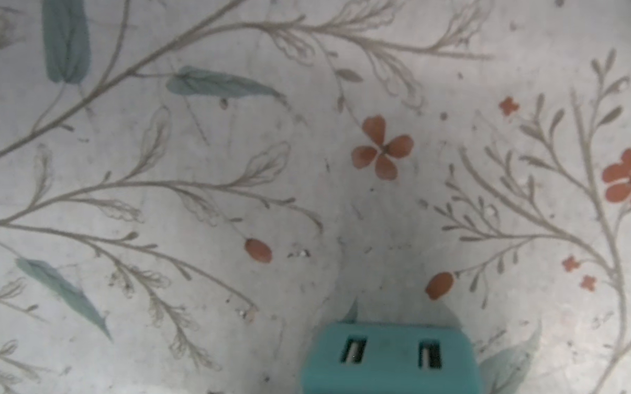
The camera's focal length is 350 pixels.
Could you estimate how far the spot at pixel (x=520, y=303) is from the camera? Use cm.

The depth is 8.1cm.

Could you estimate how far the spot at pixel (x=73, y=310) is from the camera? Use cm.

The depth is 12.2cm.

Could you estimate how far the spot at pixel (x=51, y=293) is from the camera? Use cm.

The depth is 12.3cm.

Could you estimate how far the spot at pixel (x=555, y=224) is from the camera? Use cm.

The depth is 7.6cm.

